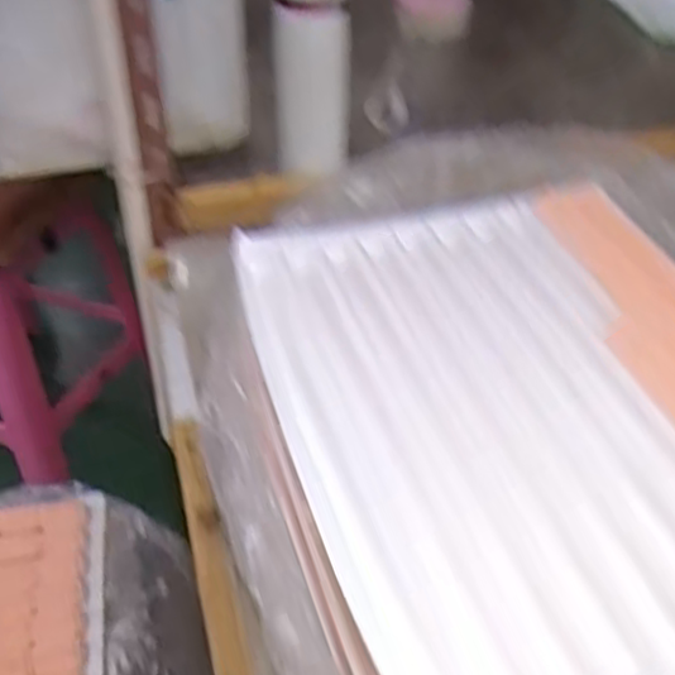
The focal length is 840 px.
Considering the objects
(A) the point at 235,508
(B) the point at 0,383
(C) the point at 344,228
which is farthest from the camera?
(B) the point at 0,383

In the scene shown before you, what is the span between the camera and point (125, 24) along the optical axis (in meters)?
0.74

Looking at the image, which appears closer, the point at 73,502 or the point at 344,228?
the point at 344,228

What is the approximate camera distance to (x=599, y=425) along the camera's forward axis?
30.15 inches

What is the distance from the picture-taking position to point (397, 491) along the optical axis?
0.76 meters

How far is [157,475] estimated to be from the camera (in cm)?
166.4

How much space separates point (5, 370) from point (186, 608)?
0.89 meters

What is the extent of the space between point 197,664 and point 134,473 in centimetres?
95.7

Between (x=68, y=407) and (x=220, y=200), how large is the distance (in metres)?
0.88

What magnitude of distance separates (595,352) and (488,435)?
120 mm

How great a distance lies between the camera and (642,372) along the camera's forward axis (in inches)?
30.18

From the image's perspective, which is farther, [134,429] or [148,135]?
[134,429]

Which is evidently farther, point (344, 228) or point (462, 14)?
point (462, 14)

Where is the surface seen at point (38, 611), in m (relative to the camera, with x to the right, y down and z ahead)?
(-0.254, 0.233, 0.719)

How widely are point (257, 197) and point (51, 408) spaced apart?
89.9 centimetres

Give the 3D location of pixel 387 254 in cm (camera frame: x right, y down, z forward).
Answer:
(3.9, -6.5, 66.1)

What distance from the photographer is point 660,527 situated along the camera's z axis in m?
0.79

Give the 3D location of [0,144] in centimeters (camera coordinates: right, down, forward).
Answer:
(-30.8, -17.6, 77.5)

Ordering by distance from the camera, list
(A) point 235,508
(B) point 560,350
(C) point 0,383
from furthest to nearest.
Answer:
(C) point 0,383
(B) point 560,350
(A) point 235,508

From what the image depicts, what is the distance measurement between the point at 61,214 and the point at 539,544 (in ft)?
2.89

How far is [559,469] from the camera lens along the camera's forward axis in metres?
0.77

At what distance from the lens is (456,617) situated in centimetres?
79.5

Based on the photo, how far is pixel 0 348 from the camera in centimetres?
145.8
